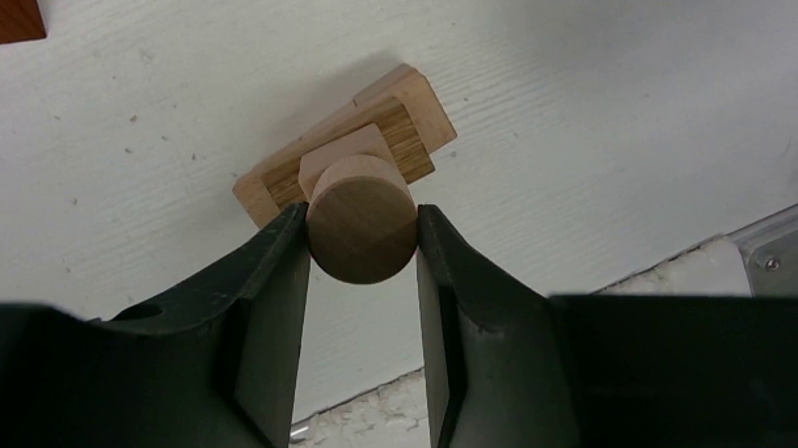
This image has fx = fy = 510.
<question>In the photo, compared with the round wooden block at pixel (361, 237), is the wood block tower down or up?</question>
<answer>up</answer>
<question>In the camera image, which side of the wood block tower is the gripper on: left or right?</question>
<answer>left</answer>
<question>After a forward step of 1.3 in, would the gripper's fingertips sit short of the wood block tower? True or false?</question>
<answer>true</answer>
